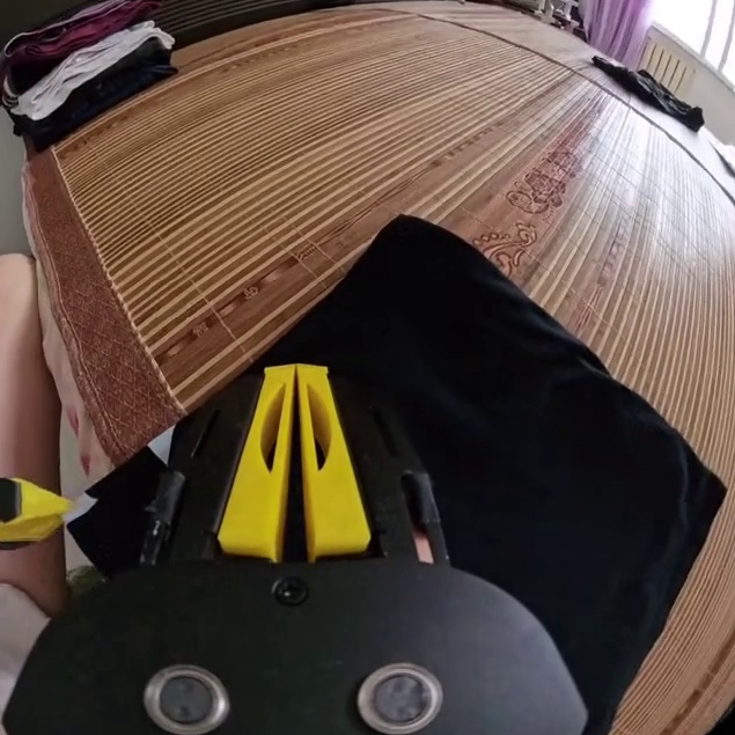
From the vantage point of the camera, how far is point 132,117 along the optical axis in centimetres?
36.9

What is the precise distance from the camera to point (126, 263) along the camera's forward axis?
26.0cm

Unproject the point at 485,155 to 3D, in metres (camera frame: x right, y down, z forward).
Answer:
(0.174, -0.274, 0.375)

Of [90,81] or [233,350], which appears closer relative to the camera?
[233,350]

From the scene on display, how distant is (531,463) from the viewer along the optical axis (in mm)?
218

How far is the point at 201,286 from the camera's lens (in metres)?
0.26

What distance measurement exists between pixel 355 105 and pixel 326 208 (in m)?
0.26

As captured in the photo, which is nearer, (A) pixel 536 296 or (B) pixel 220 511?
(B) pixel 220 511

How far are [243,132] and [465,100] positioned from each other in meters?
0.38

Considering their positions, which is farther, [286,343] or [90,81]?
[90,81]

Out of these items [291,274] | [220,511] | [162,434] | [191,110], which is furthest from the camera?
[191,110]

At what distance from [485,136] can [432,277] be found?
326mm

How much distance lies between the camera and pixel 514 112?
0.44 meters

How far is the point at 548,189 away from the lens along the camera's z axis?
0.36 meters

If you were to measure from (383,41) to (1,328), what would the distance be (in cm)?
96.7

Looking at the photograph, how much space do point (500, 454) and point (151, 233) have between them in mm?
382

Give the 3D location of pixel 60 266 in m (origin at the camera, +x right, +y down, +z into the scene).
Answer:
(-0.348, -0.110, 0.250)

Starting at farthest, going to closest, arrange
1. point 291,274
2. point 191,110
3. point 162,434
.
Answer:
1. point 191,110
2. point 291,274
3. point 162,434

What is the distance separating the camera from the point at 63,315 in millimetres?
234

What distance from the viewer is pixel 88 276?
0.819 ft

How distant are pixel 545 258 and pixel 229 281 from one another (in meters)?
0.32

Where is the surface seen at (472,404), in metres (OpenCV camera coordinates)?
(0.074, 0.026, 0.227)

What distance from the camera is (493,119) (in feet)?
1.38
